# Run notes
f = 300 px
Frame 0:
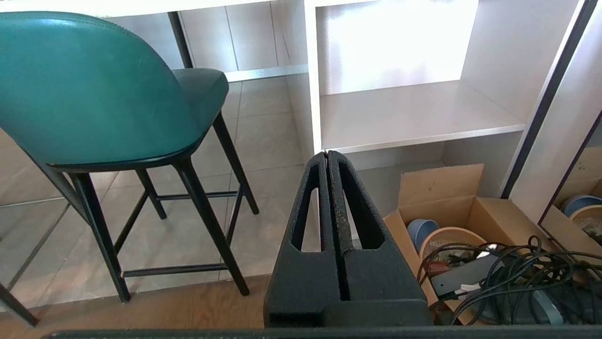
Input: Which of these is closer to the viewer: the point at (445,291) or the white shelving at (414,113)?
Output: the point at (445,291)
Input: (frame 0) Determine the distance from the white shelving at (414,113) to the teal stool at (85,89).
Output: 73.8 centimeters
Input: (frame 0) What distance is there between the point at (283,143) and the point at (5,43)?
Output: 120.8 centimeters
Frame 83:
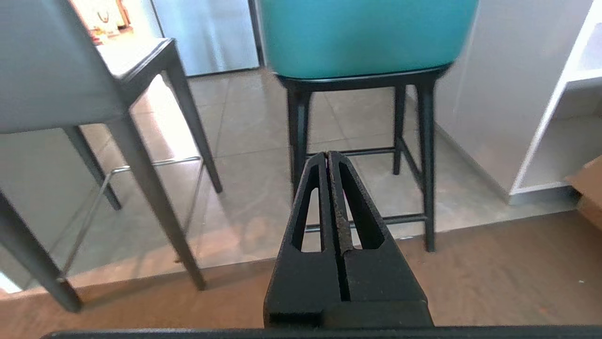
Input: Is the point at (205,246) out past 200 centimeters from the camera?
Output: no
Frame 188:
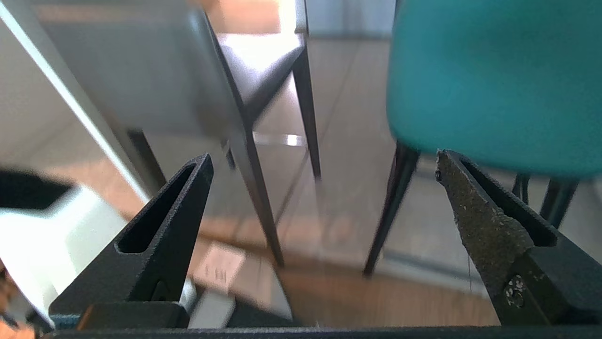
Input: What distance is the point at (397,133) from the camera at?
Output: 51.7 centimeters
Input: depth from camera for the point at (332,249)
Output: 99.2 centimeters
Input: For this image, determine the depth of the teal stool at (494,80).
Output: 34.7 centimeters
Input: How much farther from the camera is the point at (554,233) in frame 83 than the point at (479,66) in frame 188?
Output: 51.8 centimeters
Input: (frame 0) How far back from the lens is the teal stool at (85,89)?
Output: 47.8 centimeters
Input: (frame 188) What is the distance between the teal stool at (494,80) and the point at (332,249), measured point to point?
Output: 75.3 centimeters
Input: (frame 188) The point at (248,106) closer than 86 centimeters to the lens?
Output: yes
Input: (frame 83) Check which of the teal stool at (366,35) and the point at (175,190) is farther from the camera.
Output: the point at (175,190)
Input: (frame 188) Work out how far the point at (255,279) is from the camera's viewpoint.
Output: 68.3 centimeters
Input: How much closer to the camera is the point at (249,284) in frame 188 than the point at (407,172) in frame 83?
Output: 45.2 centimeters
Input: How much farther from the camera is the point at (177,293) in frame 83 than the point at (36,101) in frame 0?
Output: 32.8 centimeters
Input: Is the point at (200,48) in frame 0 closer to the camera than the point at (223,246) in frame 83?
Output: no
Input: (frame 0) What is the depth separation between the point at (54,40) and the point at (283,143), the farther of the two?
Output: 116.4 centimeters
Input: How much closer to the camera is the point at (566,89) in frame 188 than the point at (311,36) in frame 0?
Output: 23.0 centimeters
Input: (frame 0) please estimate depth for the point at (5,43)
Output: 41.6 centimeters
